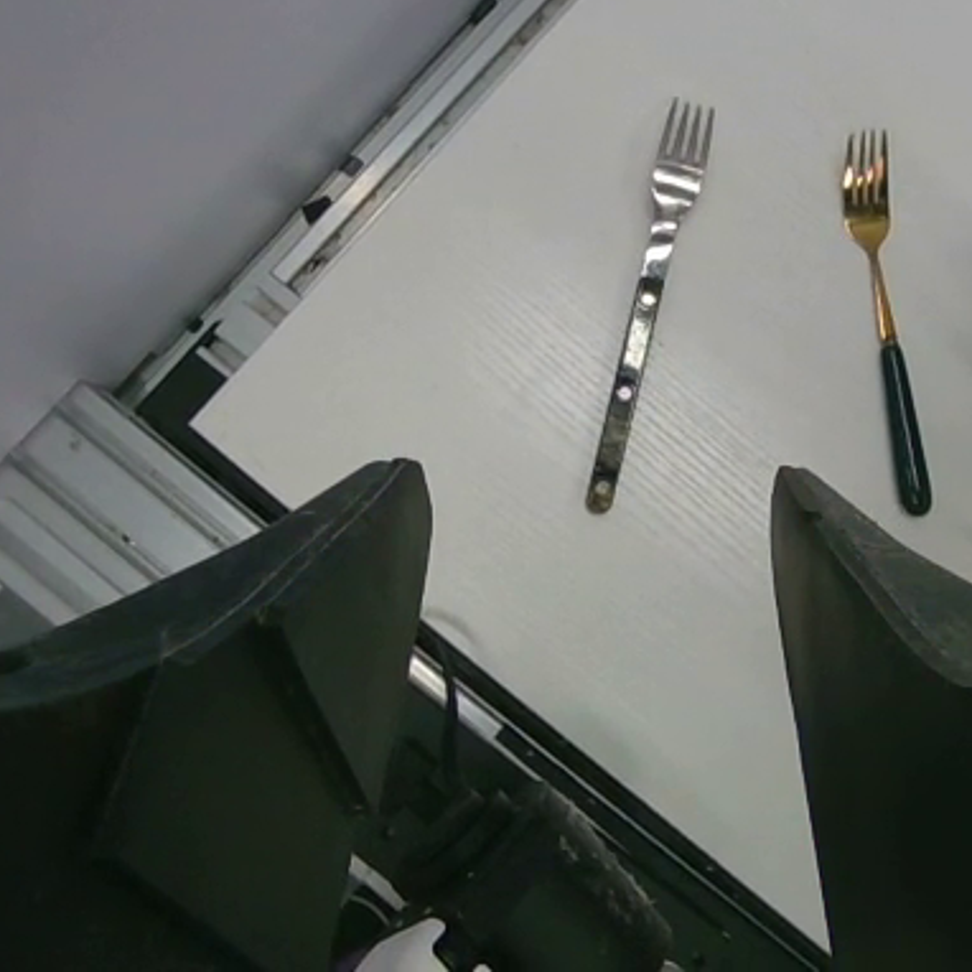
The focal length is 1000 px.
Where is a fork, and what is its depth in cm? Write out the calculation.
Position in the image: (685, 138)
Opposite edges: (599, 513), (694, 104)
Span in pixels = sqrt((694 - 599)^2 + (513 - 104)^2) = 420 px
Real span ≈ 21.3 cm
Depth = focal length * real span / span in pixels = 1000 * 21.3 / 420 = 50.7 cm
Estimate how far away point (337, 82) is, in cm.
48.4
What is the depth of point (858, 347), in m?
0.494
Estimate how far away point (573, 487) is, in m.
0.472
